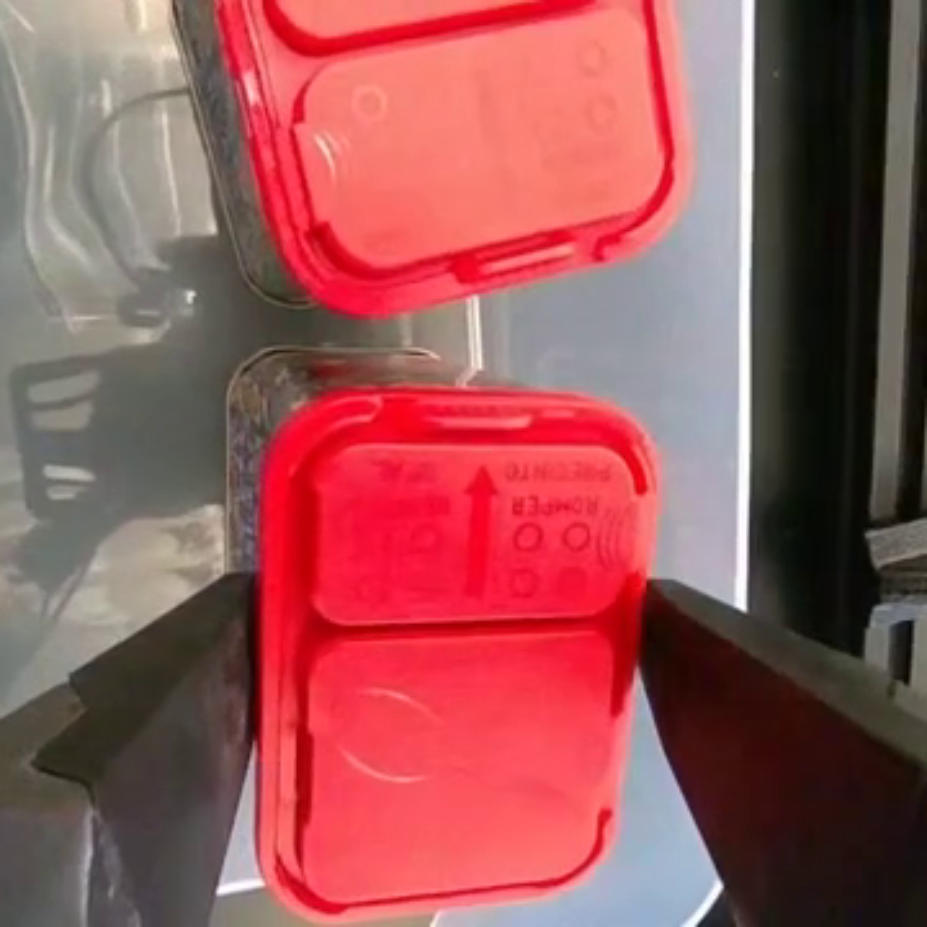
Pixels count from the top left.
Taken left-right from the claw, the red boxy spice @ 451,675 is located 0.3 centimetres left.
